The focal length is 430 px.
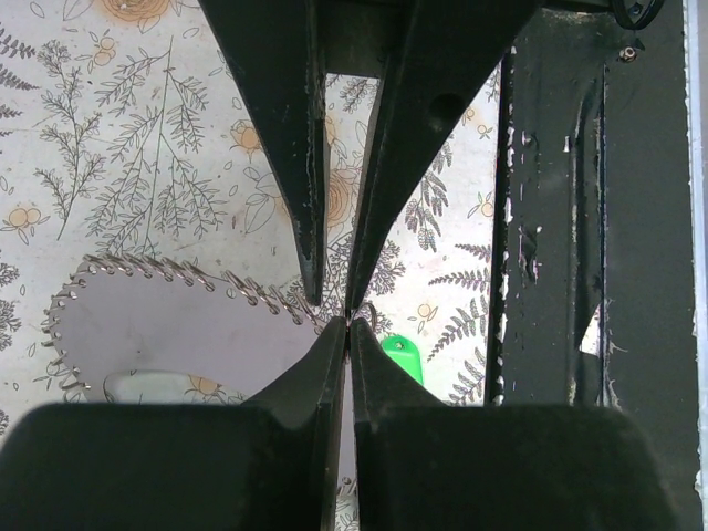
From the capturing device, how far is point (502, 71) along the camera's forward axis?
0.898 ft

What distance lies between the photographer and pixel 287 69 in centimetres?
8.5

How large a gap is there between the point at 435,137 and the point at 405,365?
15.3cm

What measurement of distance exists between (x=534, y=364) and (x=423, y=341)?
0.216 feet

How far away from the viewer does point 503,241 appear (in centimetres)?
25.6

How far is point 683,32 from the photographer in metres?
0.28

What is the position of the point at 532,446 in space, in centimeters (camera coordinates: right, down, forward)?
(1.3, 1.3, 3.2)

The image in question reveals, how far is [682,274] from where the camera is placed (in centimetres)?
25.7

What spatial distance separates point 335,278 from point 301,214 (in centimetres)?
12.8

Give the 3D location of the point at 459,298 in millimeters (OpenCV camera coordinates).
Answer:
(59, 16, 248)

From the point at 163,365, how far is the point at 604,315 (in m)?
0.24

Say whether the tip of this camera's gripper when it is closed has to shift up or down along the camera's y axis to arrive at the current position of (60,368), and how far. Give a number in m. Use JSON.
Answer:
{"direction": "down", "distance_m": 0.033}

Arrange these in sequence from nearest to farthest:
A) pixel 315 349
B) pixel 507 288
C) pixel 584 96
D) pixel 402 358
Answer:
pixel 315 349 → pixel 402 358 → pixel 507 288 → pixel 584 96

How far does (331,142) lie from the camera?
0.26m

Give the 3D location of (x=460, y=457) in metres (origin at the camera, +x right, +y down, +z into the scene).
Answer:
(0.008, 0.014, 0.032)

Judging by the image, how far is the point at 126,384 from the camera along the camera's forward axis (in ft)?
0.74

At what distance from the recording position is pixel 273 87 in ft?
0.29

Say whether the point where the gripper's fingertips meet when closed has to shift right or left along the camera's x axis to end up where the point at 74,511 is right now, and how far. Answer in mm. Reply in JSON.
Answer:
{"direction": "left", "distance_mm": 16}

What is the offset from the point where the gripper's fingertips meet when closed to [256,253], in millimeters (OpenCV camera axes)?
(-53, -28, 93)

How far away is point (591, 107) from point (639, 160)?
0.04 m

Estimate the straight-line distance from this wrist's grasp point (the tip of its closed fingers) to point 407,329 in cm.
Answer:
10.0

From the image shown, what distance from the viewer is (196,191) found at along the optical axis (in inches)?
9.65

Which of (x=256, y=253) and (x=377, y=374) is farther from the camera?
(x=256, y=253)

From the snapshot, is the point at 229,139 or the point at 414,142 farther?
the point at 229,139

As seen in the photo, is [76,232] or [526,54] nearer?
[76,232]

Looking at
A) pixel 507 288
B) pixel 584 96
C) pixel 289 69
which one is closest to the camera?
pixel 289 69

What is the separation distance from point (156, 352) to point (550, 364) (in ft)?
0.69
